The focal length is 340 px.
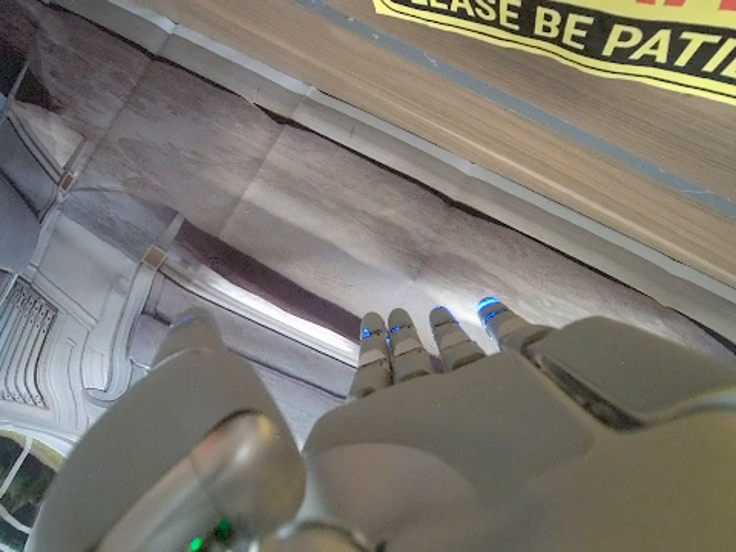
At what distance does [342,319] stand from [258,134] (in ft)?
0.810

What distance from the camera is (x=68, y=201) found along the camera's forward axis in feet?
1.479

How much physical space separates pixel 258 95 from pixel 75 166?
0.272 metres

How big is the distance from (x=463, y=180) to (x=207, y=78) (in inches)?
14.24

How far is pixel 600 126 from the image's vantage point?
0.837ft

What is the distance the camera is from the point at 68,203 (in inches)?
17.73

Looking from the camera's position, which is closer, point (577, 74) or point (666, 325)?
point (577, 74)

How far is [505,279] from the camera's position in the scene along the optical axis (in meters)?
0.380

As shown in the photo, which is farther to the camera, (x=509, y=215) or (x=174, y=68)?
(x=174, y=68)

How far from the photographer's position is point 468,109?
0.317m

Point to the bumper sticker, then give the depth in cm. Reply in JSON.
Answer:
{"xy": [661, 37], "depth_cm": 17.3}

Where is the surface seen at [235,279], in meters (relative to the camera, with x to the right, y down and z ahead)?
(-0.157, 0.005, 0.393)

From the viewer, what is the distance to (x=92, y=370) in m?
0.435

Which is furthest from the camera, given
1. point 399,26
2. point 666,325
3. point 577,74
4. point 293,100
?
point 293,100

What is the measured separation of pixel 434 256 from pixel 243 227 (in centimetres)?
23.0

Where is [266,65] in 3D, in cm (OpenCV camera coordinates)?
(-13.6, -25.6, 45.3)

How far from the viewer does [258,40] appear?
1.324ft

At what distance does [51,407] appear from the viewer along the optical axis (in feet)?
1.571
